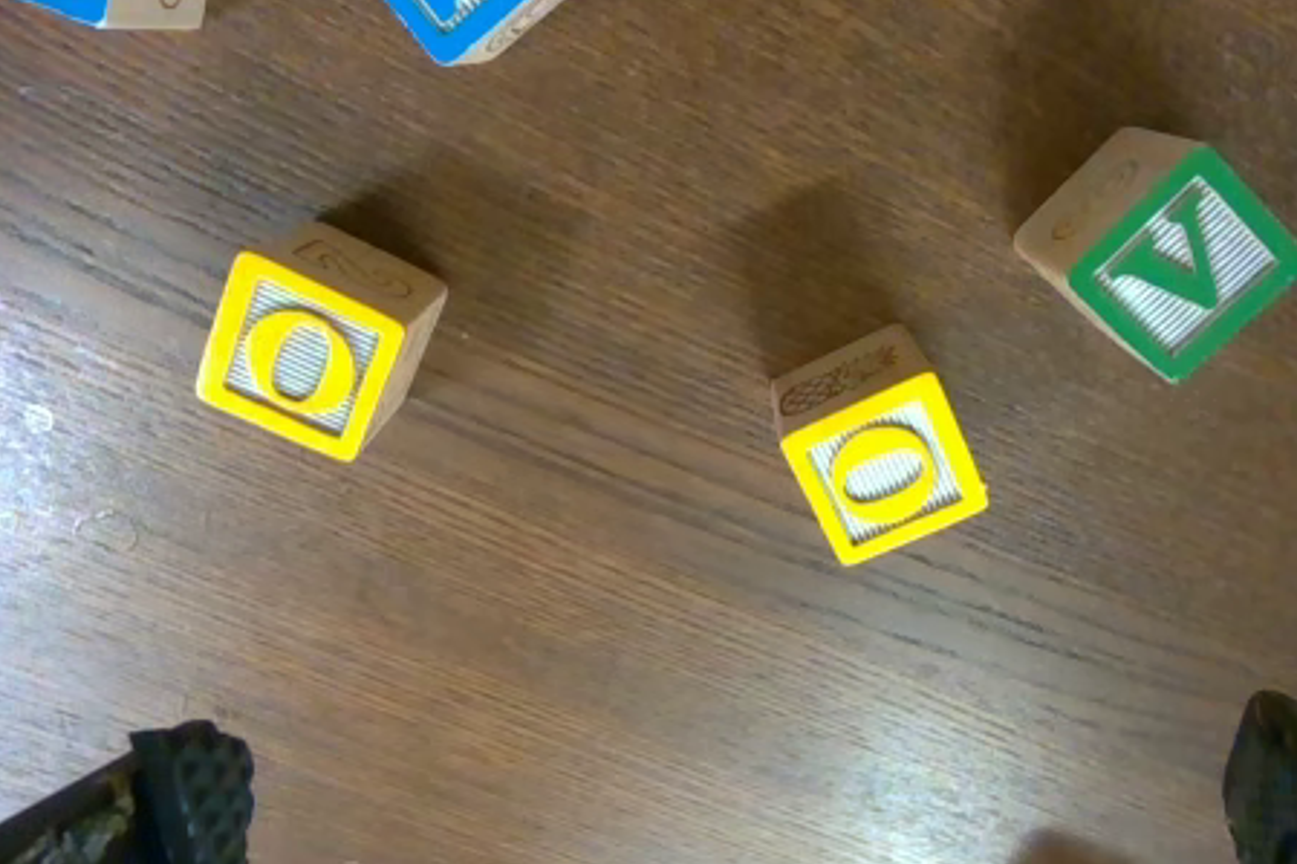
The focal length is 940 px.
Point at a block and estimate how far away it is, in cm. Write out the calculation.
Pixel: (1154, 238)
Endpoints: (1082, 168), (1241, 327)
Apparent size = √((1241 − 1082)² + (327 − 168)²) = 225 px
Physical size ≈ 4.0 cm
Distance from the camera = focal length × physical size / apparent size = 940 × 4.0 / 225 = 16.7 cm
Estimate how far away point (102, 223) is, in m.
0.186
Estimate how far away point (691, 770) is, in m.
0.238
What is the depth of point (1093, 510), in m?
0.208
